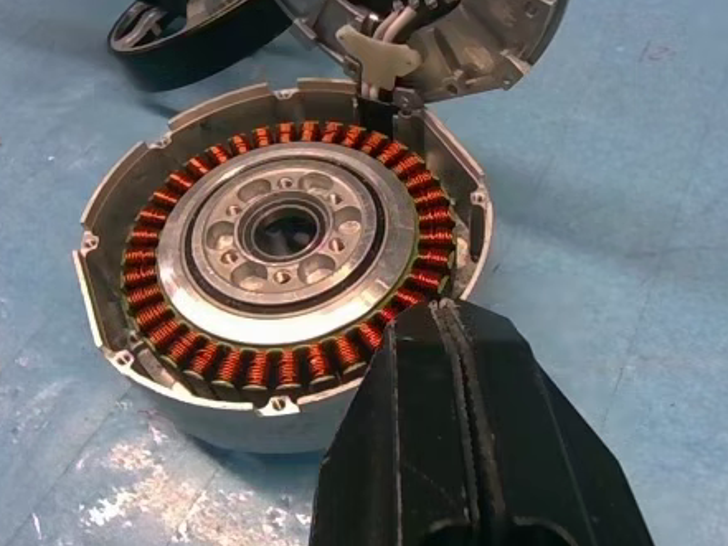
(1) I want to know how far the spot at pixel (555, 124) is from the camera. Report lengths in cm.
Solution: 21.3 centimetres
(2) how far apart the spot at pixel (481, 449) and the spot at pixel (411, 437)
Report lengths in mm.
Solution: 7 millimetres
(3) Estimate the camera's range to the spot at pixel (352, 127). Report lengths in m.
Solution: 0.181 metres
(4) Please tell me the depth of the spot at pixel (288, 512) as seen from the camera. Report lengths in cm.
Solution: 15.2 centimetres
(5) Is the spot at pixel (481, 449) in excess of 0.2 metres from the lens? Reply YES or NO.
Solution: NO
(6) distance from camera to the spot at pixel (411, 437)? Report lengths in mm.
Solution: 67 millimetres
